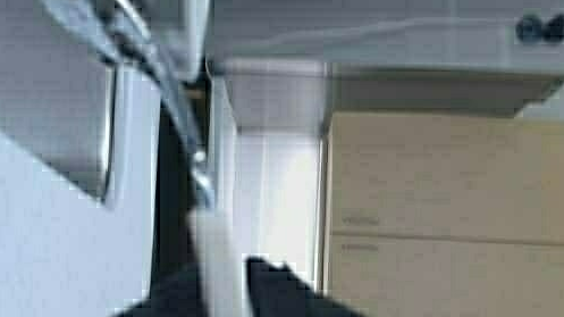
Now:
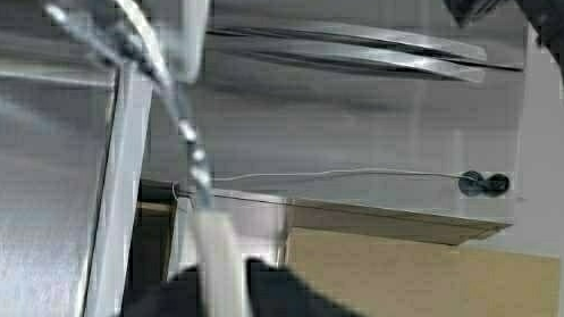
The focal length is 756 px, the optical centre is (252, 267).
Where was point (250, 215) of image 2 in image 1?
[286, 99]
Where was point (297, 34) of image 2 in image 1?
out of view
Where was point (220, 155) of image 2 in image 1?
[252, 27]
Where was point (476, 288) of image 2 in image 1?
[538, 158]
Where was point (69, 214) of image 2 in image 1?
out of view
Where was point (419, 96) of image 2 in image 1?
out of view
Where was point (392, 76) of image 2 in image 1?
out of view
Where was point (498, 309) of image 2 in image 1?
out of view
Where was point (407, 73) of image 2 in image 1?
out of view
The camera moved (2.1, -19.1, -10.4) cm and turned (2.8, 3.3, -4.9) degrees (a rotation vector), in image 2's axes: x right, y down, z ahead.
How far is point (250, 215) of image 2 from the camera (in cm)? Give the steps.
Same point in image 1: (286, 99)
Lens distortion: small
Without the rotation = (286, 99) rotated by (-2.8, -3.3, 4.9) degrees = (255, 139)
Shift in y = 139 - 215 = -76 px
Pixels from centre = 139 - 267 = -128 px
Depth = (focal length * move down - pixels from centre * move ahead) / shift = (756 * (-19.1) - (-128) * (-10.4)) / (-76) = (-14439.6 - 1331.2) / (-76) = -15770.8 / (-76) = 207.5 cm
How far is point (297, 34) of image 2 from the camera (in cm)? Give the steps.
Same point in image 1: out of view, so can't triangulate
Depth ≈ 183.8 cm
